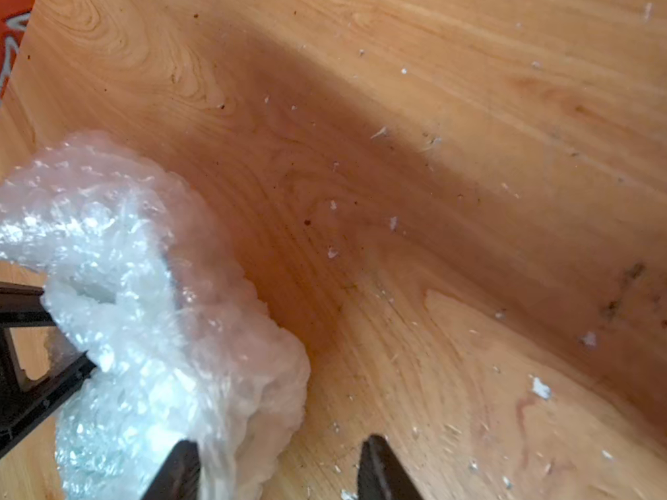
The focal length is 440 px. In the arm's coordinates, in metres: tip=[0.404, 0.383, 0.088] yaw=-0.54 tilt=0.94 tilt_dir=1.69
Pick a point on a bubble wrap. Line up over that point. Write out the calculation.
Bubble wrap: pixel (152, 299)
Where the gripper would land: (417, 416)
Error right in the picture: about -0.051 m
Error up in the picture: about 0.034 m
Picture right, in the arm's axes = (cos(yaw), sin(yaw)) = (cos(-0.54), sin(-0.54)) = (0.858, -0.514)
Picture up, in the arm's axes = (-sin(yaw), cos(yaw)) = (0.514, 0.858)
Move = error right * picture right + error up * picture up = -0.051 * (0.858, -0.514) + 0.034 * (0.514, 0.858) = (-0.026, 0.055) m
Goal = tip + move = (0.404, 0.383) + (-0.026, 0.055) = (0.378, 0.438) m
Length of the move = sqrt((-0.026)^2 + 0.055^2) = 0.061 m
Lined up already (within 0.02 m)? 0.061 >= 0.02, so no
